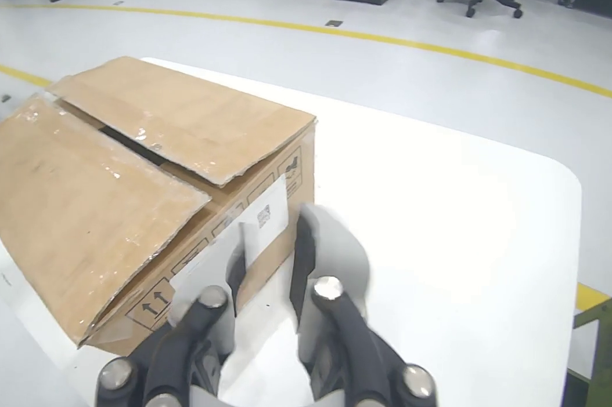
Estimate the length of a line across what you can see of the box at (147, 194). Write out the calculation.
Real size ≈ 24.2 cm
Opposite edges: (21, 270), (292, 109)
Size in pixels = √((292 − 21)² + (270 − 109)²) = 315 px
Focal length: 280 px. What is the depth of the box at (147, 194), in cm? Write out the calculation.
Depth = focal length × real size / size in pixels = 280 × 24.2 / 315 = 21.5 cm
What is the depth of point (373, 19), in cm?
212.3
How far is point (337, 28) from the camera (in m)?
2.085
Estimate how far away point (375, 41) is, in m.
1.913
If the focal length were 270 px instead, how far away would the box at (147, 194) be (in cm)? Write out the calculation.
Depth = focal length × real size / size in pixels = 270 × 24.2 / 315 = 20.7 cm
